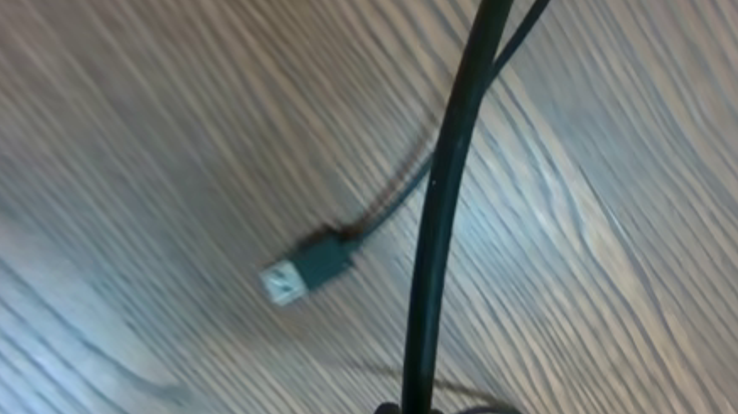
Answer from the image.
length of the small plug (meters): 0.034
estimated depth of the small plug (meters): 0.191
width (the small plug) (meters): 0.015
